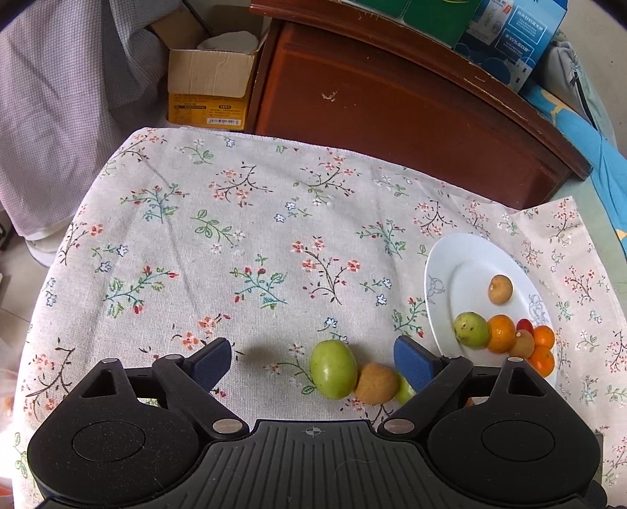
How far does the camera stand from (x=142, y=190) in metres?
0.210

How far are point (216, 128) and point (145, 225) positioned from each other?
0.960 feet

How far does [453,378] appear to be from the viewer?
80 millimetres

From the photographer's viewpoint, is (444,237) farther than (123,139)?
No

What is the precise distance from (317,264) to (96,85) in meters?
0.362

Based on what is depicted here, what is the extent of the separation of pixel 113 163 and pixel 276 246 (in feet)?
0.592

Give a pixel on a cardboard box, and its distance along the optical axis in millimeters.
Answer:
[211, 86], 337 millimeters

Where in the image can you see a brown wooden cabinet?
(412,114)

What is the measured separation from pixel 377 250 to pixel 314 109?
159 mm

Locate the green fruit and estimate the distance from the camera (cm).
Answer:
(333, 373), 15.8 cm

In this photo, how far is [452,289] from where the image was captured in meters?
0.246

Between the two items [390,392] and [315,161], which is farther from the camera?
[315,161]

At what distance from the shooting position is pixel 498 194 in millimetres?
355

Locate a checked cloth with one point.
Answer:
(66, 98)

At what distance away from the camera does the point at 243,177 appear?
256 millimetres

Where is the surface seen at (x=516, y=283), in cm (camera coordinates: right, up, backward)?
(23.9, -1.6, -28.5)

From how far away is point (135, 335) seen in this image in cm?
15.2

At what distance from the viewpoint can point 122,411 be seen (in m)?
0.057

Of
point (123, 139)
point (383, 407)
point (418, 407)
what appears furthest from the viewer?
point (123, 139)

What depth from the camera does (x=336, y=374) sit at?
158 mm

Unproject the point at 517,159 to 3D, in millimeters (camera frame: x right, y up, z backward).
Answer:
(269, 148, -299)
